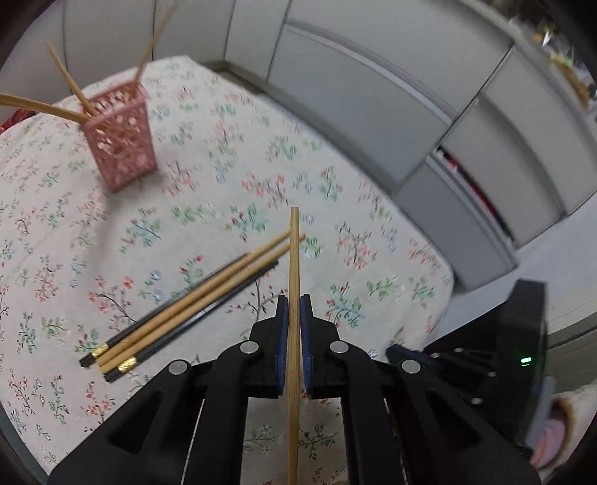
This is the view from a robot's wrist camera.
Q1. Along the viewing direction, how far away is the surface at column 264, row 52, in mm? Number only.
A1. 719

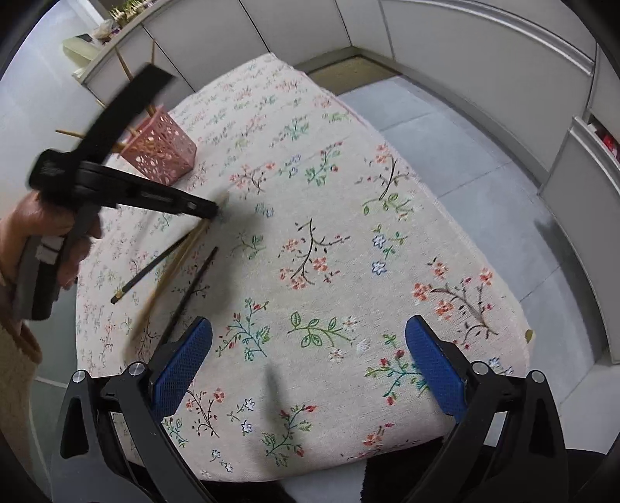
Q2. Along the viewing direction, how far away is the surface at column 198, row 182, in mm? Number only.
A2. 272

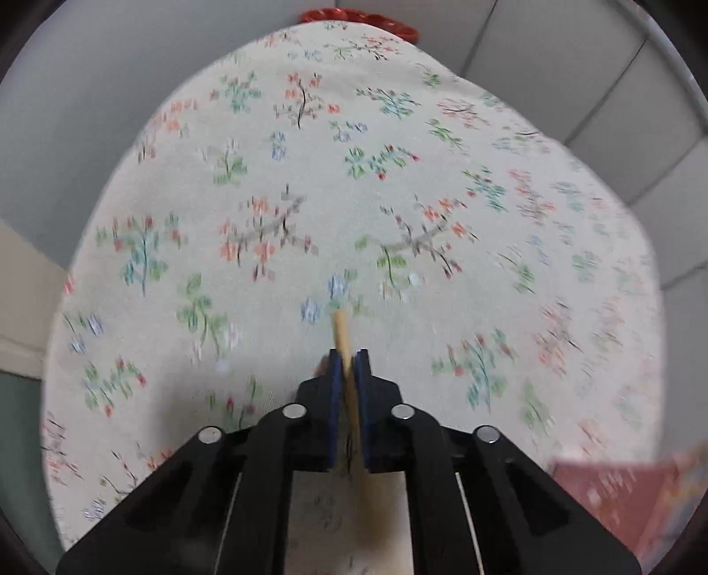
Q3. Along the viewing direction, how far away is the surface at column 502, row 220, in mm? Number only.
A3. 176

